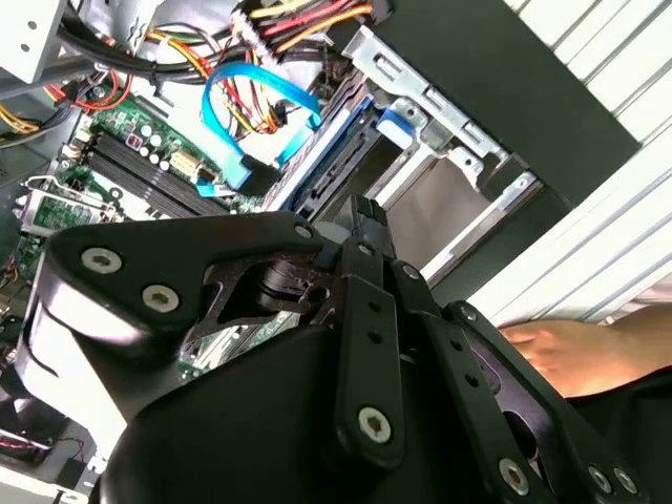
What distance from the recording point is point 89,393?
0.226ft

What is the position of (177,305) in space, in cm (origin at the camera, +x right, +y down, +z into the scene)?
(-2.7, 0.9, 7.2)

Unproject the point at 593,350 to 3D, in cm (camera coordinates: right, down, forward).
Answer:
(26.6, 10.2, 42.2)

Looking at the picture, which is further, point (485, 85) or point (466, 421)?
point (485, 85)

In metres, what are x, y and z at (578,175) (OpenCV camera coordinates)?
(0.105, -0.032, 0.178)

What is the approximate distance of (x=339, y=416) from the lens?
63 mm

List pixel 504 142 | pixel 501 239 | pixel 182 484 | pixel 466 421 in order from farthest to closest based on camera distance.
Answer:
pixel 501 239 → pixel 504 142 → pixel 466 421 → pixel 182 484

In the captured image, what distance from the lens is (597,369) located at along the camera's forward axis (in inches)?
16.48

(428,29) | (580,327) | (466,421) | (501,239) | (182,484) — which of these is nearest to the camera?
(182,484)

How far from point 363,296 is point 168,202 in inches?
12.01

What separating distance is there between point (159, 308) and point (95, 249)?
0.055 ft

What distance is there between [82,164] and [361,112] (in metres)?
0.26

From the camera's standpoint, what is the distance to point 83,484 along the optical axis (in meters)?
0.33

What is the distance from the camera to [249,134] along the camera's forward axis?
1.102ft

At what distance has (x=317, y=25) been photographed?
14.8 cm

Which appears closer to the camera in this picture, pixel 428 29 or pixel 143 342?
pixel 143 342

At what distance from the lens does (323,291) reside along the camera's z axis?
12.0 cm

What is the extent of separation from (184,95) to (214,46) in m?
0.06

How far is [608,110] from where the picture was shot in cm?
16.4

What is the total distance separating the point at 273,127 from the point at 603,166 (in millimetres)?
203

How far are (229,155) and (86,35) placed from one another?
165mm

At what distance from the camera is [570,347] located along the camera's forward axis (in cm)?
42.0
